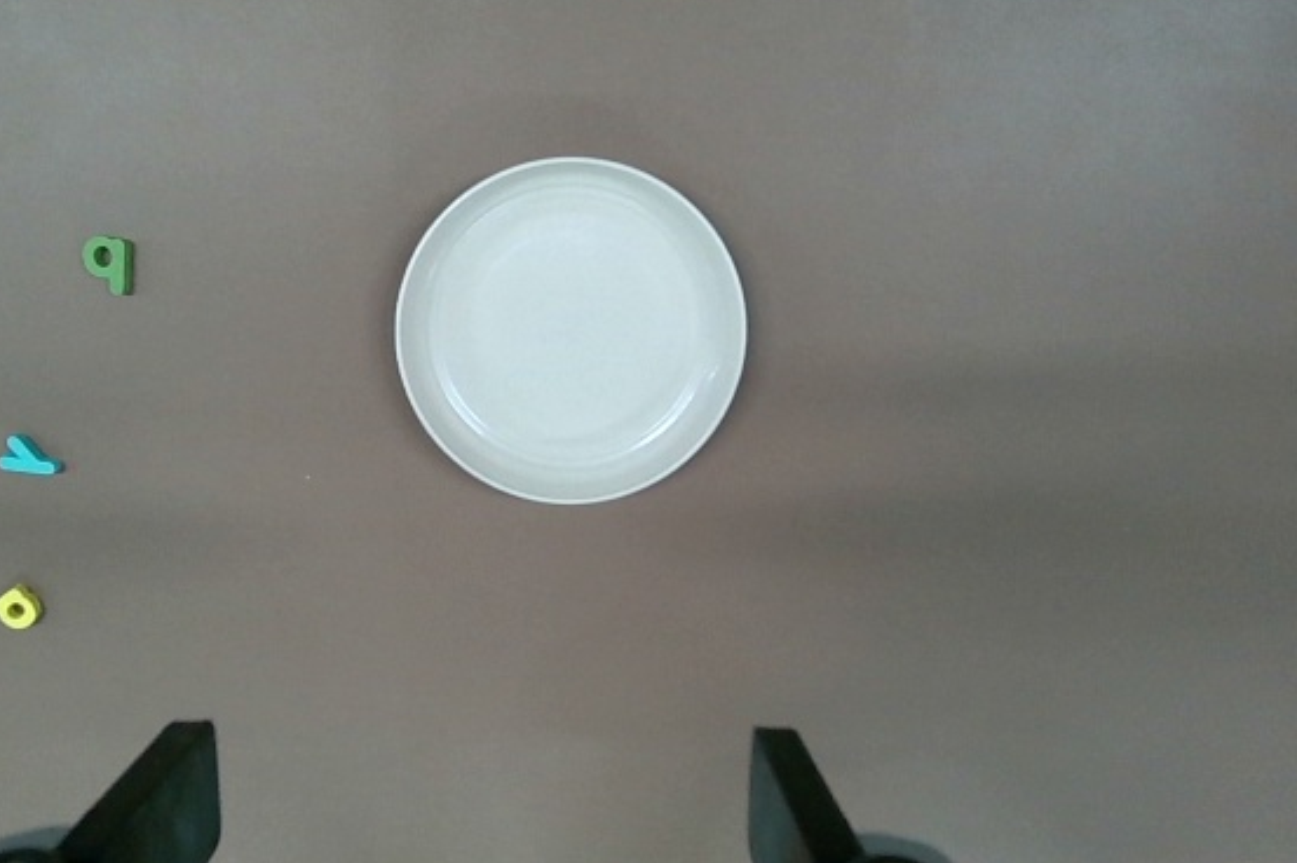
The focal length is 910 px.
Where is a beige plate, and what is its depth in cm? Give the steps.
Location: (573, 329)
Endpoints: (395, 331), (747, 331)
Apparent size = 747 − 395 = 352 px
Real size ≈ 20.0 cm
Distance from the camera = focal length × real size / apparent size = 910 × 20.0 / 352 = 51.7 cm
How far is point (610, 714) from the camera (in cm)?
59.9
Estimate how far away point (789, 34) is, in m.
0.495
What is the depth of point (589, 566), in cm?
57.3
